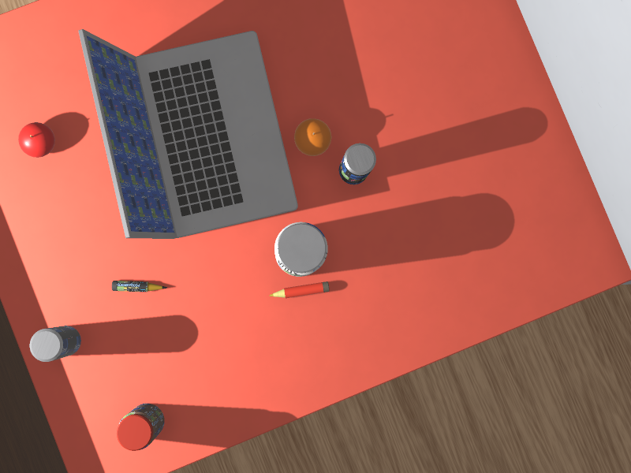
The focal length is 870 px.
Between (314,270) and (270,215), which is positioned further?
(270,215)

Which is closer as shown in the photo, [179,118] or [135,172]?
[135,172]

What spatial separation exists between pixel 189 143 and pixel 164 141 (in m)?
0.045

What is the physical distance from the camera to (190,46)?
5.088 ft

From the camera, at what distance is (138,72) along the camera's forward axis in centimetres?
154.0

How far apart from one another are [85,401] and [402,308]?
0.579 m

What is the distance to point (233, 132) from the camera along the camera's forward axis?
1544mm

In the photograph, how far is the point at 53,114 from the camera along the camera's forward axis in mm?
1545

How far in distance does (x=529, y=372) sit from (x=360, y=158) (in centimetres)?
124.6

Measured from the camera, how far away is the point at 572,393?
2.436 meters

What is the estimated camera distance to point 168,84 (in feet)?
5.065

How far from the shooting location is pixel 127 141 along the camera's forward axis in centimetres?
141.1

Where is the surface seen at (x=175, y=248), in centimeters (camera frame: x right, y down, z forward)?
(-24.7, 2.2, 153.8)

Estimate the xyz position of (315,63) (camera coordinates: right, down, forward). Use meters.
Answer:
(-0.001, -0.312, 1.570)

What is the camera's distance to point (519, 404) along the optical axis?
2.428m

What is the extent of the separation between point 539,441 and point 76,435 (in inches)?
55.13

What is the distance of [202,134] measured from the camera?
1.540m

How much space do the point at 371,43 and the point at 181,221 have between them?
1.538 ft

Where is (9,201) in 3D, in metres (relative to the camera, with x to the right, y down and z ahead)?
(-0.539, -0.062, 1.532)

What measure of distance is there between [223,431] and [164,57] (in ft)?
2.192
